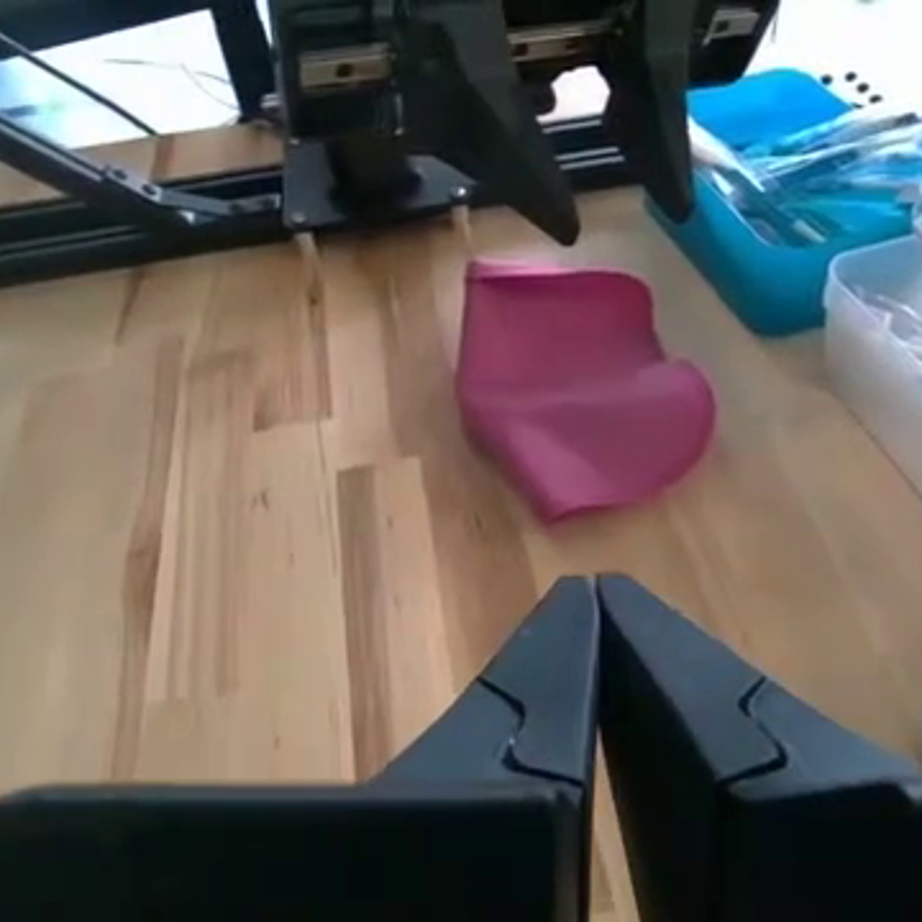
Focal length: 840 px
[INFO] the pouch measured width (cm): 13.5
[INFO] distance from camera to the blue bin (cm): 49.8
